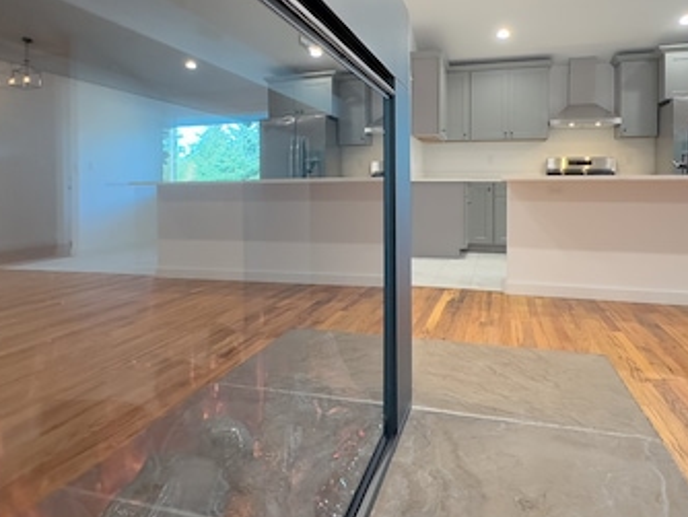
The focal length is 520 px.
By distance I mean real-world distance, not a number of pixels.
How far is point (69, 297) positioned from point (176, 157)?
668mm

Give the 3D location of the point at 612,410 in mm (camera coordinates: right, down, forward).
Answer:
(933, 519, 1987)

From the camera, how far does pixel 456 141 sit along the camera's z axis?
6704 mm

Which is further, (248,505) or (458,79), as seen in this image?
(458,79)

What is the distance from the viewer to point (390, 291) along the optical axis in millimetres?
1611

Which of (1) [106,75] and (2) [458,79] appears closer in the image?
(1) [106,75]

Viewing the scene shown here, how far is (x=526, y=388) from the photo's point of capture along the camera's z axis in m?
2.18

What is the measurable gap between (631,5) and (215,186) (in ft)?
14.0

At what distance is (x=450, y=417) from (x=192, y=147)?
1.37m

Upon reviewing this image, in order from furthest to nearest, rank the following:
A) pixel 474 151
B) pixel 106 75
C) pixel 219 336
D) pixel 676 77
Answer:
pixel 474 151 → pixel 676 77 → pixel 219 336 → pixel 106 75

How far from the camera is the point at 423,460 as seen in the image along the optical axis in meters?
1.59

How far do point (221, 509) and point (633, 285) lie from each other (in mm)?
3503

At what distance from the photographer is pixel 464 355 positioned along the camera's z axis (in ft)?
8.39

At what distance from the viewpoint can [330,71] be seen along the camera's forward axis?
148 centimetres

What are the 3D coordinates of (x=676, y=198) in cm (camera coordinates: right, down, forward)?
(226, -45, 375)

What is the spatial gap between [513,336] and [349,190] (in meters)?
1.60

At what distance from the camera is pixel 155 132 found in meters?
1.78

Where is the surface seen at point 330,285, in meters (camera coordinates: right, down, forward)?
(-0.13, 0.17, 3.92)

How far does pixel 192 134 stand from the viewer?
192 centimetres

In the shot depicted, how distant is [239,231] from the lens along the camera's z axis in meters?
3.37

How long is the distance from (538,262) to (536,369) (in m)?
1.83

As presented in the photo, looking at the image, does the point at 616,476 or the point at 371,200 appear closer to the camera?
the point at 616,476

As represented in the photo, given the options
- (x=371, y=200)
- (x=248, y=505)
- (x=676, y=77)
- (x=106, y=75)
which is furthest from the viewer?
(x=676, y=77)
